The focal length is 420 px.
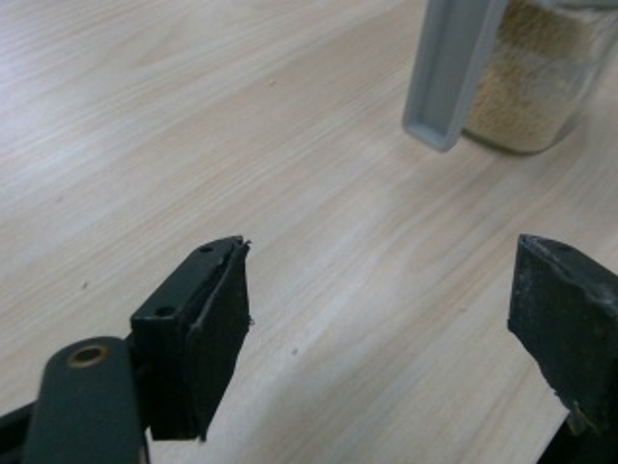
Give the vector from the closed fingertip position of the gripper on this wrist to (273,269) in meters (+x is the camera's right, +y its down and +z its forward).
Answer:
(-0.033, 0.006, 0.042)

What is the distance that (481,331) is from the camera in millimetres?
137

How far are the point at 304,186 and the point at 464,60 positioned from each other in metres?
0.08

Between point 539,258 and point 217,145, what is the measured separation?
0.15 m

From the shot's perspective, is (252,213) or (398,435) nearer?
(398,435)

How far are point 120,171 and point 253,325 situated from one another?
92 mm

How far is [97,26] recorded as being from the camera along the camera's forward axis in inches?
9.67

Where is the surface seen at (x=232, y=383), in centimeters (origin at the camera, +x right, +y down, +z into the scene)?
(-2.3, 4.7, 13.3)

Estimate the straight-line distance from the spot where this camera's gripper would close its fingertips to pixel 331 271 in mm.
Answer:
43

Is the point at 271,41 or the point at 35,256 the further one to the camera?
the point at 271,41

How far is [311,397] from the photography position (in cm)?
12.9

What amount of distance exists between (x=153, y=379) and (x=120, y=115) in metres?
0.17

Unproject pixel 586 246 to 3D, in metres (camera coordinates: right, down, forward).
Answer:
(0.107, 0.006, 0.152)

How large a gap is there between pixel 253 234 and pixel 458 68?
0.09m

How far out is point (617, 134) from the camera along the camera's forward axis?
0.604 ft

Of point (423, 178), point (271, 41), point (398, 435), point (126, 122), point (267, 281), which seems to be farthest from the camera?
point (271, 41)

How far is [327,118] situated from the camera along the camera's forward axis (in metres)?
0.20

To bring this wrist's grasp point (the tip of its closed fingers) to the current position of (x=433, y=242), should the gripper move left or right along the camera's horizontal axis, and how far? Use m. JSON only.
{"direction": "right", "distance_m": 0.028}

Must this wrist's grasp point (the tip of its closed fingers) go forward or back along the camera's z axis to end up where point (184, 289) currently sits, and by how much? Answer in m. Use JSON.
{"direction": "back", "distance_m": 0.037}

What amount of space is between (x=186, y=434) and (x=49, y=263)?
11.8 cm

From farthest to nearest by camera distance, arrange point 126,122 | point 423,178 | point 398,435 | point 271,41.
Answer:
point 271,41, point 126,122, point 423,178, point 398,435

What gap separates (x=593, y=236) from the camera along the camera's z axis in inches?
6.06

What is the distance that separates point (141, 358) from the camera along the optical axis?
2.69 inches

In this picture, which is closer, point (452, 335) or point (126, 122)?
point (452, 335)

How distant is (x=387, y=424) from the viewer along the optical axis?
0.12 m

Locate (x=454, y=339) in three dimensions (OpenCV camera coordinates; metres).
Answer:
(0.049, 0.036, 0.136)

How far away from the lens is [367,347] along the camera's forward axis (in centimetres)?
13.6
